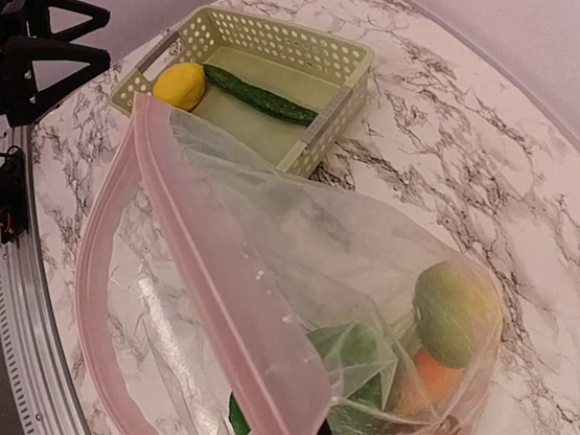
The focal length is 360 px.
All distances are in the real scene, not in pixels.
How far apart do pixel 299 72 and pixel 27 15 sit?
13.91 inches

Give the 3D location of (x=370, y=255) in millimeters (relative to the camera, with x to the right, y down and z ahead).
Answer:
(82, 39, 360)

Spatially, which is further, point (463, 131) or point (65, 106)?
point (65, 106)

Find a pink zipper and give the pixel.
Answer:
(234, 284)

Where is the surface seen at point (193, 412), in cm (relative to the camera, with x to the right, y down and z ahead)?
(-10.5, 21.5, 34.9)

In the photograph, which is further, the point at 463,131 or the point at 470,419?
the point at 463,131

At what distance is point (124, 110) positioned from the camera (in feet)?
1.395

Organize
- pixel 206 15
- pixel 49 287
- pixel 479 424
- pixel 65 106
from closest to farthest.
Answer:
pixel 479 424, pixel 49 287, pixel 206 15, pixel 65 106

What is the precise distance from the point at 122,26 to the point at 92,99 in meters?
0.170

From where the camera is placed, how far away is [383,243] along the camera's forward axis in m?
0.362

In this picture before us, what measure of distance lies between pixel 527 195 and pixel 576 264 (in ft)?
0.319

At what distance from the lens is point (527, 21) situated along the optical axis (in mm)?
342

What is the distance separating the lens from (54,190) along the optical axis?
505 millimetres

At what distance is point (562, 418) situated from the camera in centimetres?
25.2

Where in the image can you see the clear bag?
(302, 274)

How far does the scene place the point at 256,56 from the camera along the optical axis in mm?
505

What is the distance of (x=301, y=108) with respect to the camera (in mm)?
425

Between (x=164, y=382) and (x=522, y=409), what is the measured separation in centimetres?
38.4

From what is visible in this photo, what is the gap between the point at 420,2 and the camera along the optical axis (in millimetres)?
498
